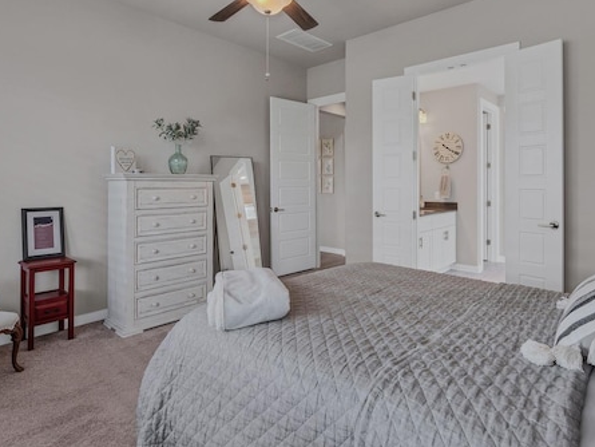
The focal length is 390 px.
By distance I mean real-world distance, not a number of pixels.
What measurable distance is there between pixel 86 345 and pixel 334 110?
5.04 metres

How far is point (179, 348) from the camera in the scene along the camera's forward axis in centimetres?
160

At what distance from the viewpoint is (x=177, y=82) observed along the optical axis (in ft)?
13.6

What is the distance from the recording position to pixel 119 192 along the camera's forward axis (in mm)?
3416

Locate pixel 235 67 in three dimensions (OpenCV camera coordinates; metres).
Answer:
(-0.73, -1.88, 4.63)

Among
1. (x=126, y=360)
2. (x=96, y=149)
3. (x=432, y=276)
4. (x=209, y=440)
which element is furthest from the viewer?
(x=96, y=149)

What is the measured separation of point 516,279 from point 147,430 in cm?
290

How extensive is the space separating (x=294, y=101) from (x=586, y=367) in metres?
4.77

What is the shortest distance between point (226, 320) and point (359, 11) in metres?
3.33

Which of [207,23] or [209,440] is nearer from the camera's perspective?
[209,440]

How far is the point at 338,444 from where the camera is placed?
106cm

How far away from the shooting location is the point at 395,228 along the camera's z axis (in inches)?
159

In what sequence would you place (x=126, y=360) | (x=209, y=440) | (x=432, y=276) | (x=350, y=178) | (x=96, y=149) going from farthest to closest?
(x=350, y=178) → (x=96, y=149) → (x=126, y=360) → (x=432, y=276) → (x=209, y=440)

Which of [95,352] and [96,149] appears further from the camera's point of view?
[96,149]

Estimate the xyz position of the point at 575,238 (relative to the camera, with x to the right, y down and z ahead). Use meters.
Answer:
(2.23, 0.12, 2.97)

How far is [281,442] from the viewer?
1.18m

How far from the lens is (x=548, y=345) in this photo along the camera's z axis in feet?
4.20

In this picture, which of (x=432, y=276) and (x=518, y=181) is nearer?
(x=432, y=276)

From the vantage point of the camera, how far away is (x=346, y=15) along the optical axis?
3726 millimetres

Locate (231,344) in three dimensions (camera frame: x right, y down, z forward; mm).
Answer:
(-230, 432, 1444)

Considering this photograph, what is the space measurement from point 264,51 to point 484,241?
4307 millimetres

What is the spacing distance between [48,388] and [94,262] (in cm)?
137

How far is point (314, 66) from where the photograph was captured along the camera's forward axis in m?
5.36
